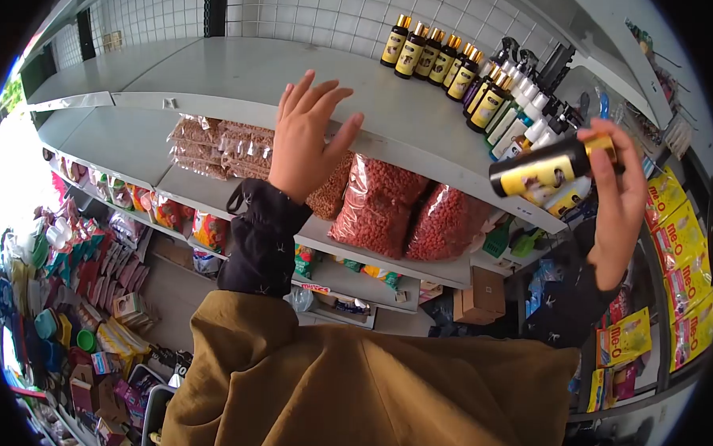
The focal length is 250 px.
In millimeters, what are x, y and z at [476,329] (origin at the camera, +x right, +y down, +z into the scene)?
(703, 610, 1208)

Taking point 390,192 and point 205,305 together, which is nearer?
point 205,305

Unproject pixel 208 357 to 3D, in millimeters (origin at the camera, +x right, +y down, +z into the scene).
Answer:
(-163, 148, 204)

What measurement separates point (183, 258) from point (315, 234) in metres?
1.071

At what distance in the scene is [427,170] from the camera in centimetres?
30.3

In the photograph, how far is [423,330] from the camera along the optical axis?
1.393 meters

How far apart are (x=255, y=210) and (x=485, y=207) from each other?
459 millimetres

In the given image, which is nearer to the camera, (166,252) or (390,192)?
(390,192)

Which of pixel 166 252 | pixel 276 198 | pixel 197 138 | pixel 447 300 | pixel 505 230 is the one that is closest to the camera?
pixel 276 198

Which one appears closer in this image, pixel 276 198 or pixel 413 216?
pixel 276 198

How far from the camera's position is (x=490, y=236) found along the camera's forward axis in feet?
2.944

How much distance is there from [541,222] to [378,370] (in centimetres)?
34.5

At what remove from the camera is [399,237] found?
522 millimetres

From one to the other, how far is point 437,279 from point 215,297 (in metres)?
0.517

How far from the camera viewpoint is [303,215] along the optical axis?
0.274 meters

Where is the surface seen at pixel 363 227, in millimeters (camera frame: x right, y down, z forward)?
(14, 10, 493)

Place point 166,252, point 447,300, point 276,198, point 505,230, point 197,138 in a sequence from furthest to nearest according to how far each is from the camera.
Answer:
point 447,300 > point 166,252 > point 505,230 > point 197,138 > point 276,198

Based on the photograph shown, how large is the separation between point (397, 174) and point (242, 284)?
332 millimetres

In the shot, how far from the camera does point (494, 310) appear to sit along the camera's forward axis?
1168 millimetres

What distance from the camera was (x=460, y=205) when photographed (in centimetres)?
46.9

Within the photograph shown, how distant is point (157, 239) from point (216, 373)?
1.282 metres

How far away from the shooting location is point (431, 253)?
53.1cm

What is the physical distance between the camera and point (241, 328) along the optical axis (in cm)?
24.2
